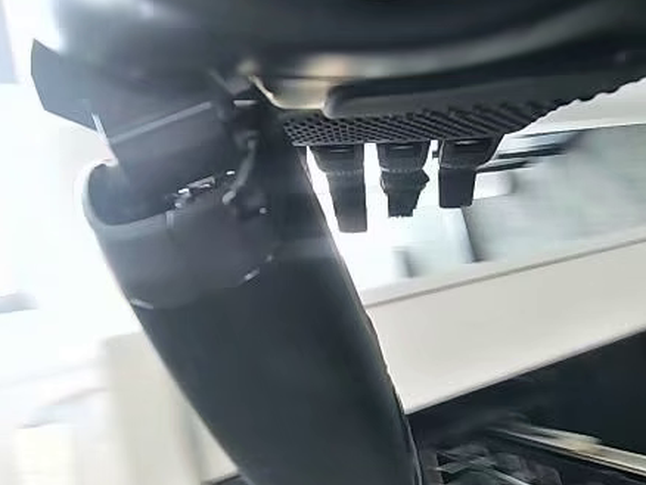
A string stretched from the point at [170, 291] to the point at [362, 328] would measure 3.3 cm.
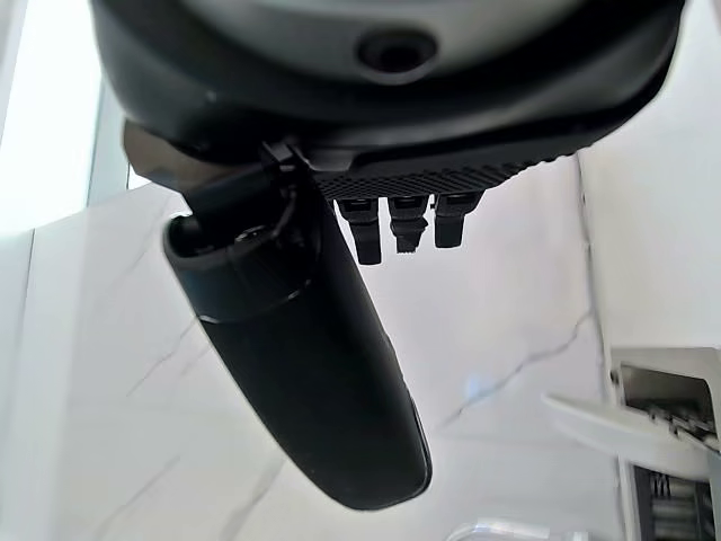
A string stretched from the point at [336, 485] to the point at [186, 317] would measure 93.5 cm.
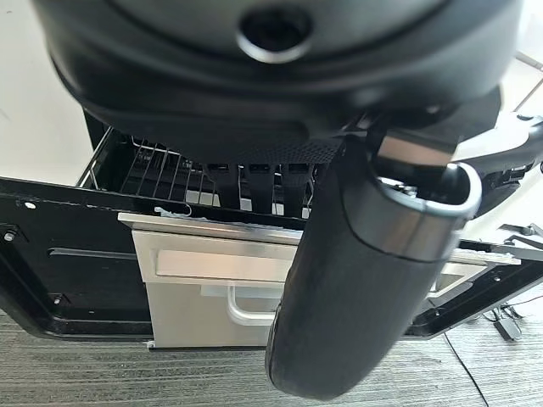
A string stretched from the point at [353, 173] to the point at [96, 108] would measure 6.5 cm.
